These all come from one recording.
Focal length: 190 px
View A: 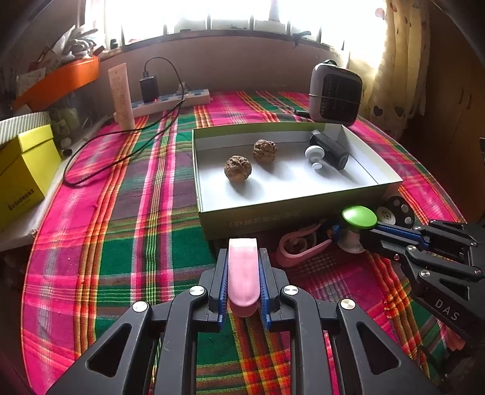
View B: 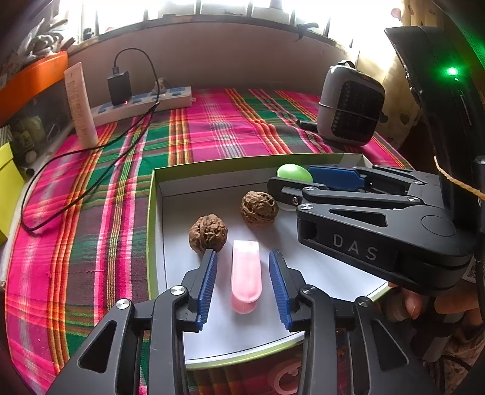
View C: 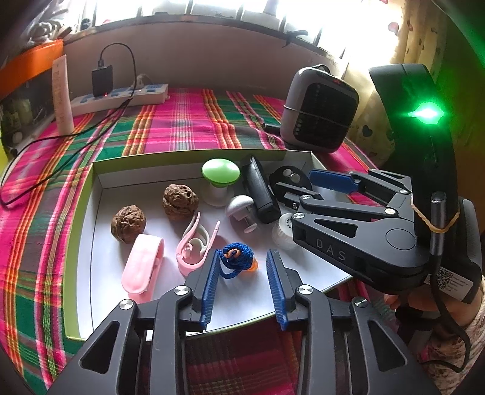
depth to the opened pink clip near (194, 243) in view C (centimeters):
13
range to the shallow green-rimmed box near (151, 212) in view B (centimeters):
12
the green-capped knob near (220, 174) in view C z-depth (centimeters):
15
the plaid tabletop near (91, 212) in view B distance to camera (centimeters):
15
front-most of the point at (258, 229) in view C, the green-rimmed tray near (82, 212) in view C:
green-rimmed tray near (82, 212) in view C
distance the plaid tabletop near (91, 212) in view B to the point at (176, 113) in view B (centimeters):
23
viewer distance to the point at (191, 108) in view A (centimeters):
38
